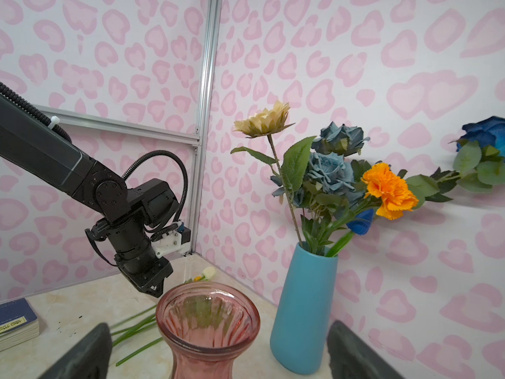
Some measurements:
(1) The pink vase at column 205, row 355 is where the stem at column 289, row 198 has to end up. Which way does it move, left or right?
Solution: left
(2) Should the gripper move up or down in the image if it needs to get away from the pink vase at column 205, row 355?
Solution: up
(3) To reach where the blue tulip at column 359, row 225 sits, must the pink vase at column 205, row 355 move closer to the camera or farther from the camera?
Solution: farther
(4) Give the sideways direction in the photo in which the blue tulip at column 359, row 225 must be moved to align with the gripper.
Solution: left
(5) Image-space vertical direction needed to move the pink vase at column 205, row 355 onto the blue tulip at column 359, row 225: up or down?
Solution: up
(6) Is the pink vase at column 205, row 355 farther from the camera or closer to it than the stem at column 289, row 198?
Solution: closer
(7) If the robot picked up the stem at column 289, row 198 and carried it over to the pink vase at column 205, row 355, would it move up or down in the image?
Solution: down
